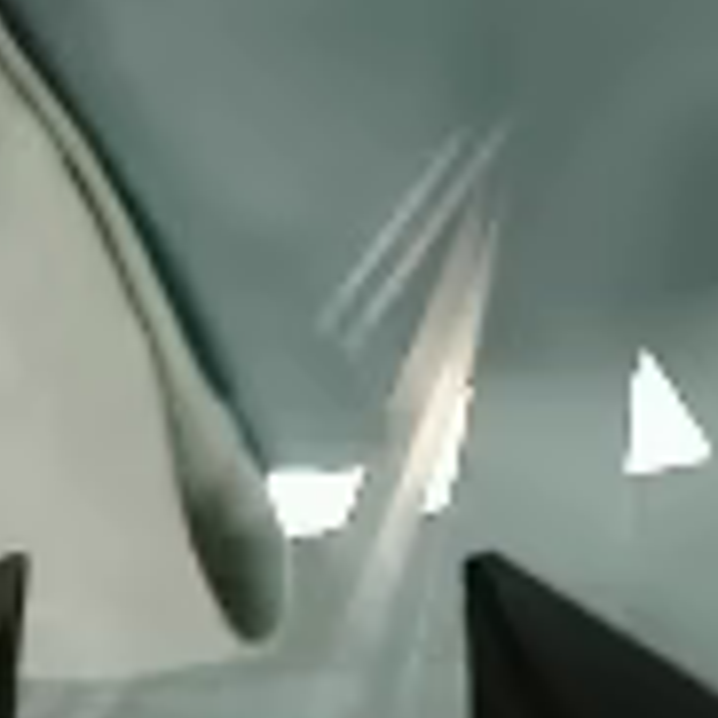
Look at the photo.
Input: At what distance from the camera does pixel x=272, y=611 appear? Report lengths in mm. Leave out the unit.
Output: 235
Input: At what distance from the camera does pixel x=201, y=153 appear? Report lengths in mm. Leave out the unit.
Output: 188
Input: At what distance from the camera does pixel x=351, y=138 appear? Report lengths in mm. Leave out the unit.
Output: 179
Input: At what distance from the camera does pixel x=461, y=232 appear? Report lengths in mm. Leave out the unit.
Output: 181
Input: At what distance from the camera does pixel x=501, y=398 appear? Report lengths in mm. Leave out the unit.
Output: 194
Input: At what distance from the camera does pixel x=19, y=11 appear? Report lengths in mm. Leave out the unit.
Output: 185
